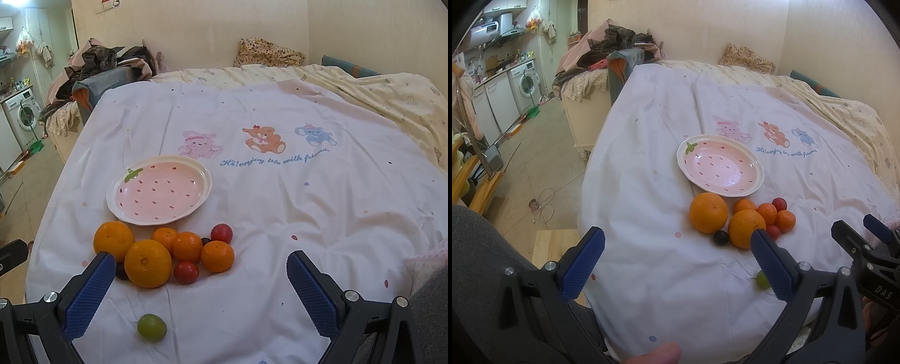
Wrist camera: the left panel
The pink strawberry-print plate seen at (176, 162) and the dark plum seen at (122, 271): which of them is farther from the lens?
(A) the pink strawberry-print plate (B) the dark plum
A
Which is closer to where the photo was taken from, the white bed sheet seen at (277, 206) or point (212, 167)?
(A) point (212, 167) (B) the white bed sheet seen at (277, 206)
B
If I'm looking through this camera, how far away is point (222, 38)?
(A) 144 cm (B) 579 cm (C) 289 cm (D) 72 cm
A
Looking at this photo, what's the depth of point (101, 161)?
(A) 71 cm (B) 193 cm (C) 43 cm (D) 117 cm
C
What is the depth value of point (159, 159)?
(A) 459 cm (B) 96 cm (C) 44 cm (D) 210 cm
C
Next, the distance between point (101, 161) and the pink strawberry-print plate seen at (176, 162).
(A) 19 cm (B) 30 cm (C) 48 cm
A
